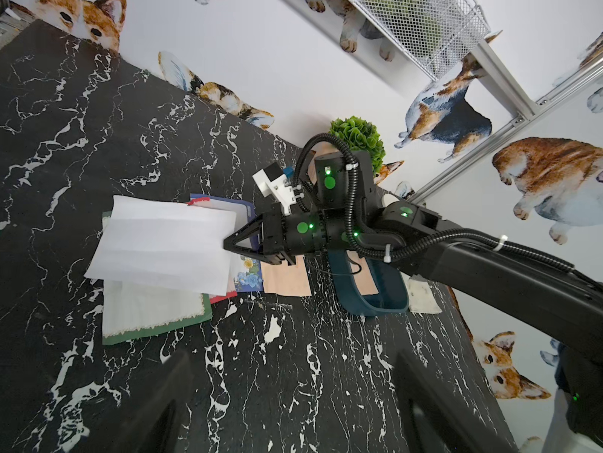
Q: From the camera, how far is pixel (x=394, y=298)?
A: 22.3 inches
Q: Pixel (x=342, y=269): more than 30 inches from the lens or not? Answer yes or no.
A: no
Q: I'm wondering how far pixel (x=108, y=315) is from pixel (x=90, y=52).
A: 18.6 inches
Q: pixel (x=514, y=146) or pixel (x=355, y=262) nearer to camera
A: pixel (x=355, y=262)
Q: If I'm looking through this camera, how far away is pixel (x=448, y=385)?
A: 22.7 inches
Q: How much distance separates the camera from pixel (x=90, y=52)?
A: 17.9 inches
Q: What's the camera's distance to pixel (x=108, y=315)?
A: 11.2 inches
